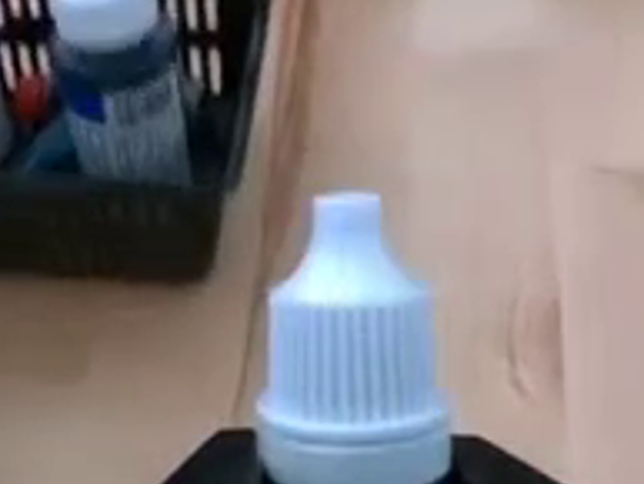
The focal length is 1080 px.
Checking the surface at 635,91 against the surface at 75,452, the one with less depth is the surface at 75,452.
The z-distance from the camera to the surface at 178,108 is 30.6 centimetres.
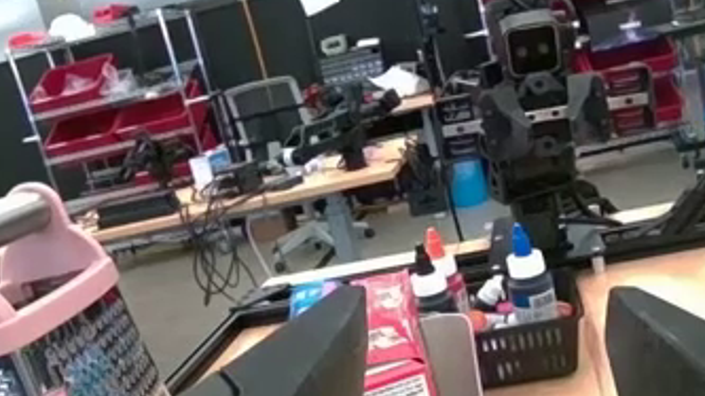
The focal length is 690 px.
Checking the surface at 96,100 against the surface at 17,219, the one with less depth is the surface at 17,219.
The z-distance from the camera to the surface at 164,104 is 492.8 centimetres.
